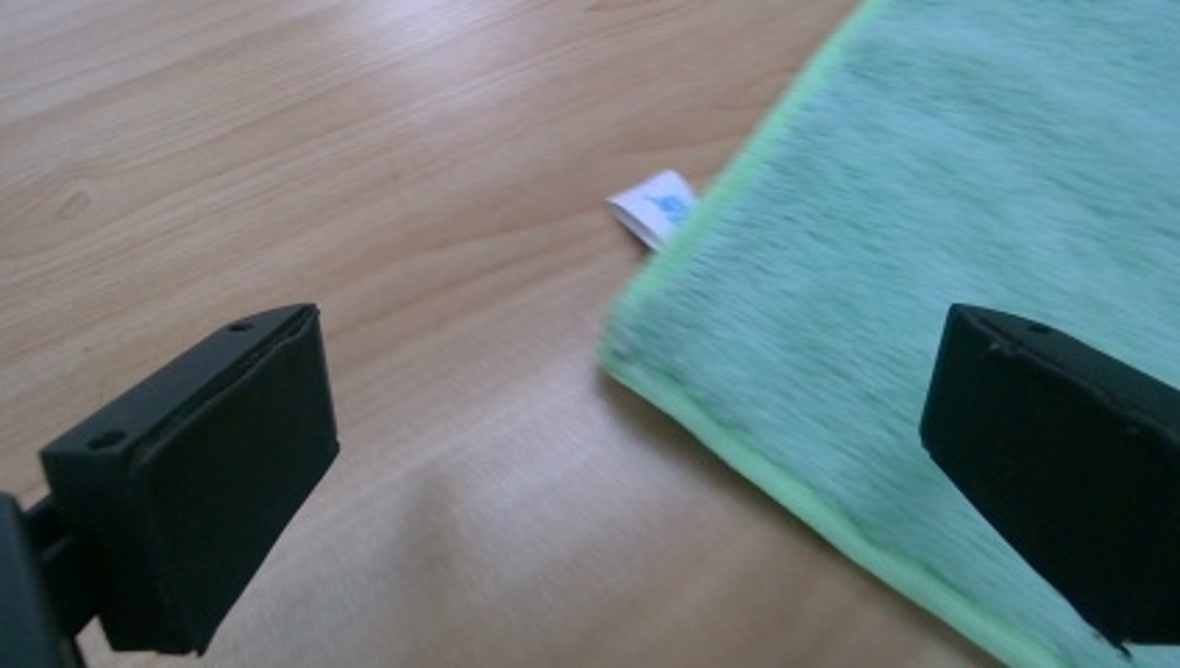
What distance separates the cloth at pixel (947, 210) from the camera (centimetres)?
About 15.7 centimetres
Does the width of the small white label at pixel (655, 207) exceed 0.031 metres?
Nope
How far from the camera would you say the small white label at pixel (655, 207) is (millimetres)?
About 157 millimetres
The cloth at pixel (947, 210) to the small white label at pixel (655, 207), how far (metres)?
About 0.077 metres
